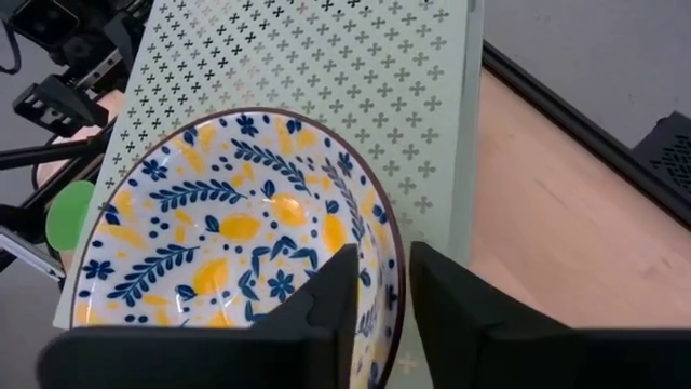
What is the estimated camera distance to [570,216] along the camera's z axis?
39.0 centimetres

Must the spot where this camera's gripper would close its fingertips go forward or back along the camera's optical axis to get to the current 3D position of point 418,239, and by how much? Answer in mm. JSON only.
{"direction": "forward", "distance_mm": 42}

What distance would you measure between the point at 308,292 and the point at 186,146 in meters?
0.11

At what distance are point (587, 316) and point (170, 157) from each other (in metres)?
0.41

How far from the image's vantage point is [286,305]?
67 mm

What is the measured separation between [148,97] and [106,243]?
119 millimetres

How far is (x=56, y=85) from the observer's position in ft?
1.18

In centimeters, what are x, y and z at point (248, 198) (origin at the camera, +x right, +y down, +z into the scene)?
(-4.6, 0.1, 16.4)

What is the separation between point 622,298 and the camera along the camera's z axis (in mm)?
354

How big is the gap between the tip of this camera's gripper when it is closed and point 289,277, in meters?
0.06

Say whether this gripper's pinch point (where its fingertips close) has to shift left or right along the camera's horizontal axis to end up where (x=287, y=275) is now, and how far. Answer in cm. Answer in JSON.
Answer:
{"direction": "left", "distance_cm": 3.7}

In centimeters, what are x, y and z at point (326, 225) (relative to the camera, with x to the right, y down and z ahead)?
(-0.9, 1.2, 15.0)

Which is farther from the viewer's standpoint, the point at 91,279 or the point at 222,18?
the point at 222,18

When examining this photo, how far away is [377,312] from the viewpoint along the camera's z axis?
4.26 inches

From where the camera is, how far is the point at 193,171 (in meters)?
0.16

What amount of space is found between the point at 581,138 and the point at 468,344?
1.398 ft

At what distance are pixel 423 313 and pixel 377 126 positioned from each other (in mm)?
106

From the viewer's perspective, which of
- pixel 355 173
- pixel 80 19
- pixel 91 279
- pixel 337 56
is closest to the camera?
pixel 355 173

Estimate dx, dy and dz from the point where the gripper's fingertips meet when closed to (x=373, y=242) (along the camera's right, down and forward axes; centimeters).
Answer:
(-0.2, -0.3, 1.1)

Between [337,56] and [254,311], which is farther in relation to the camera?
[337,56]

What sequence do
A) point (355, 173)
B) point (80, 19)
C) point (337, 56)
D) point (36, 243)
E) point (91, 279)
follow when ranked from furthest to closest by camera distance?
1. point (36, 243)
2. point (80, 19)
3. point (337, 56)
4. point (91, 279)
5. point (355, 173)

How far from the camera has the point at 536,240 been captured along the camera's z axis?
0.40 m

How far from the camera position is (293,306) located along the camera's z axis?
0.216 ft

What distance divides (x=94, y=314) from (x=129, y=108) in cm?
14.7

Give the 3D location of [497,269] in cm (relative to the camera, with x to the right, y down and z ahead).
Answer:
(17.2, 8.4, 40.0)

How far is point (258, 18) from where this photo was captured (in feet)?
0.71

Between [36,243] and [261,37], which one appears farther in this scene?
[36,243]
